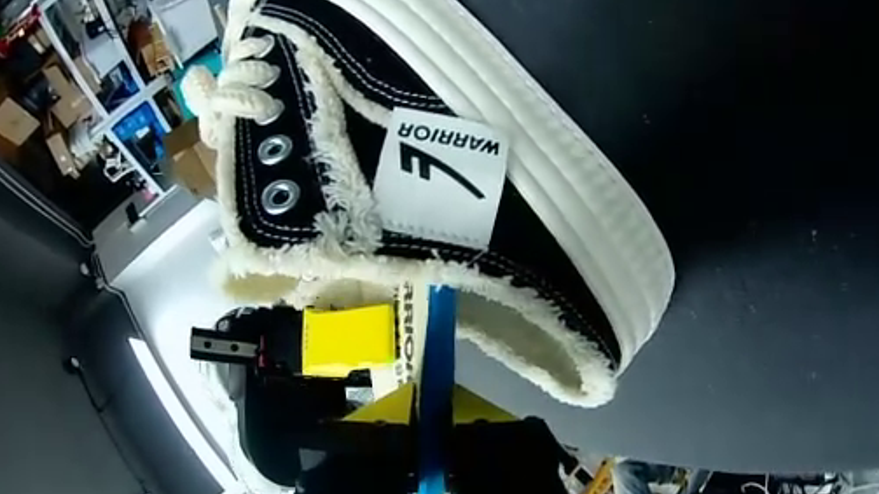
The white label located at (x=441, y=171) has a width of 3.2 cm.
